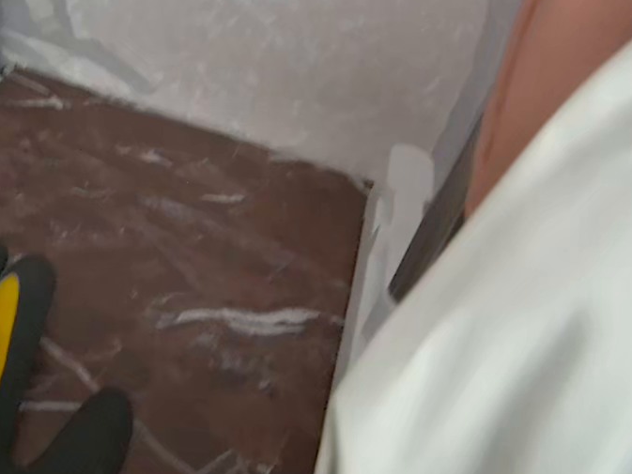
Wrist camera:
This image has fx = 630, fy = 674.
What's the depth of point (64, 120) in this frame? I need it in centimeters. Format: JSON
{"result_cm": 43.7}
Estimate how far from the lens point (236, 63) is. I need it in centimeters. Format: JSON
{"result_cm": 51.3}
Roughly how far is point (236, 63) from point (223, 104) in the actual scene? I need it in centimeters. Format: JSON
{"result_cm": 3.4}
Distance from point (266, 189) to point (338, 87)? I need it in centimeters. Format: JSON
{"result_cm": 11.4}
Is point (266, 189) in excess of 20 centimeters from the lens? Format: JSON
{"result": true}
